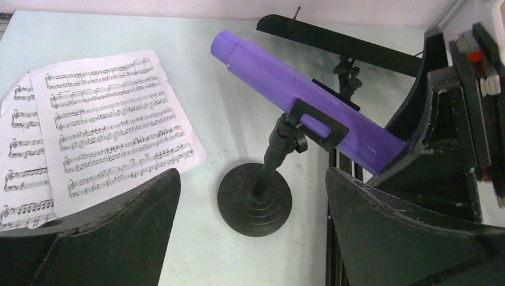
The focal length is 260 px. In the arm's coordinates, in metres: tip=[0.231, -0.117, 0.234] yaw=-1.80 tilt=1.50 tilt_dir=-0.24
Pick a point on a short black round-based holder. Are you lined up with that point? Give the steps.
Short black round-based holder: pixel (255, 199)
Spot straight below the gripper: (221, 258)
Offset right in the image ≈ 0.040 m
Offset up in the image ≈ 0.074 m
Image right, in the arm's axes = (cos(yaw), sin(yaw)) = (cos(-1.80), sin(-1.80)) = (-0.227, -0.974)
Image up, in the arm's axes = (-sin(yaw), cos(yaw)) = (0.974, -0.227)
Move = offset right * image right + offset up * image up = 0.040 * (-0.227, -0.974) + 0.074 * (0.974, -0.227) = (0.063, -0.056) m
Goal = tip + move = (0.231, -0.117) + (0.063, -0.056) = (0.294, -0.173) m
Distance to move = sqrt(0.063^2 + (-0.056)^2) = 0.084 m
Lined up (within 0.02 m)? 0.084 >= 0.02, so no
